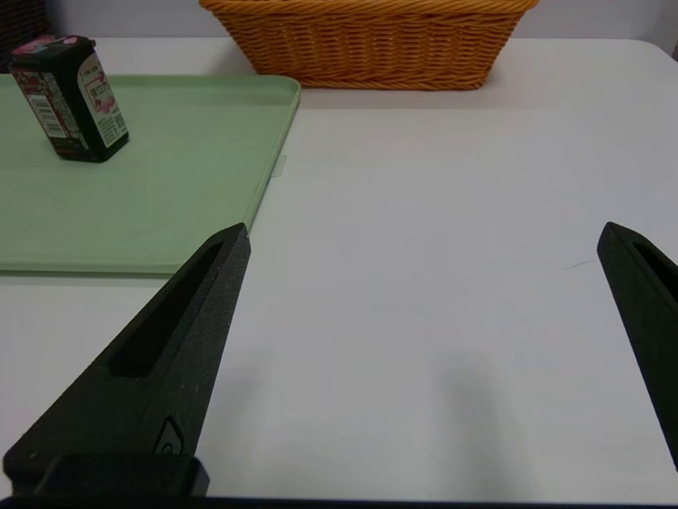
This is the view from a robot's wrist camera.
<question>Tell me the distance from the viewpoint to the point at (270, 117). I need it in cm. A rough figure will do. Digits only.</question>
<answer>41</answer>
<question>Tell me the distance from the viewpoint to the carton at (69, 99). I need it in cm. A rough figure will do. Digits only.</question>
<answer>34</answer>
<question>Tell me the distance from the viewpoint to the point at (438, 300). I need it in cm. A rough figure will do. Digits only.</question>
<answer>24</answer>
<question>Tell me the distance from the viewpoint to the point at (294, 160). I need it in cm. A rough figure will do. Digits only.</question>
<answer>36</answer>
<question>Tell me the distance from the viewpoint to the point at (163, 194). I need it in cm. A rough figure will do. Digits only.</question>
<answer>33</answer>
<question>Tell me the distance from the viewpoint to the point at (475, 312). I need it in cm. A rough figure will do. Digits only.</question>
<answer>24</answer>
